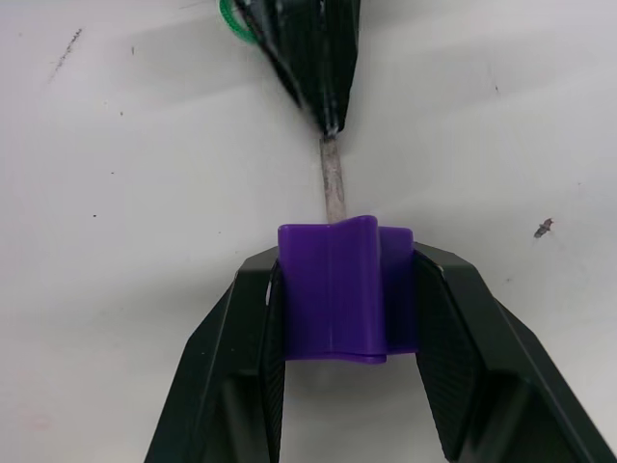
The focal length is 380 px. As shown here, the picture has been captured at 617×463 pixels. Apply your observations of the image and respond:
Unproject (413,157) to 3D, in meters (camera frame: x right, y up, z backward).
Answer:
(0.030, 0.020, -0.108)

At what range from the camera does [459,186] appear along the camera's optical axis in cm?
10.7

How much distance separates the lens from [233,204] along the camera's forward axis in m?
0.106

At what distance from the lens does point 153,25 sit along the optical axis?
0.384ft

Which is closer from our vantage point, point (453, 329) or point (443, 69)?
point (453, 329)

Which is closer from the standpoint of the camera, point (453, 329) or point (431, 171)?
point (453, 329)

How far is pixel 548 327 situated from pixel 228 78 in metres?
0.115

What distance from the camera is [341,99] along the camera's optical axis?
0.096 meters

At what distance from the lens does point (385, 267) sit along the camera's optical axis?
0.084 m

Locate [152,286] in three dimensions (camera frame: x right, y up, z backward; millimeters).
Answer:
(-42, -16, -101)

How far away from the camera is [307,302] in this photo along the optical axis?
0.273ft

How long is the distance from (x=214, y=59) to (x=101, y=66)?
1.37 inches

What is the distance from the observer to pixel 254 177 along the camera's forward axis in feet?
0.352

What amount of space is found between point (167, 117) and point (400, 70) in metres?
0.071

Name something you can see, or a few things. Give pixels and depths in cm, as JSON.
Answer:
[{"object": "purple star-shaped block", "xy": [332, 290], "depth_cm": 8.3}]

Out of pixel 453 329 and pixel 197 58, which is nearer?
pixel 453 329

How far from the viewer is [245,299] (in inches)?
2.75
